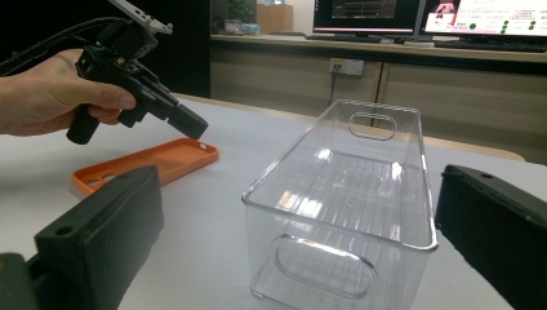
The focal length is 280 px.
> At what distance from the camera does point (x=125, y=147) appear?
around 38.5cm
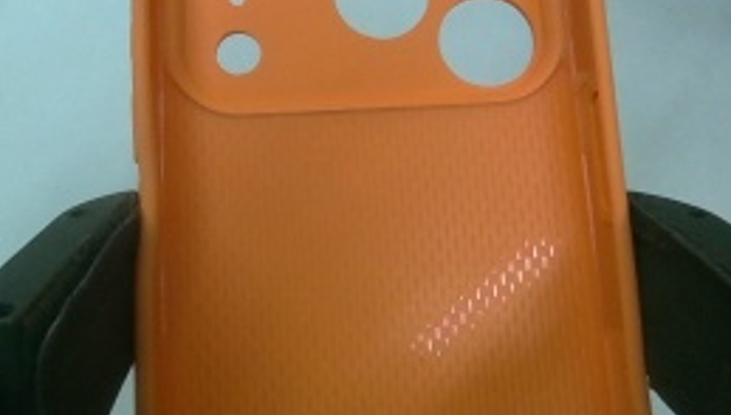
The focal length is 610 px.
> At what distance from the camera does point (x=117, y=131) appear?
around 22.3cm
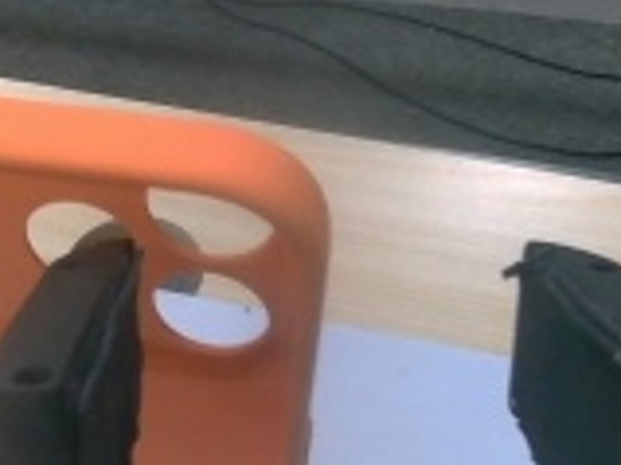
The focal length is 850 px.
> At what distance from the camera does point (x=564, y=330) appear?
around 8.7cm
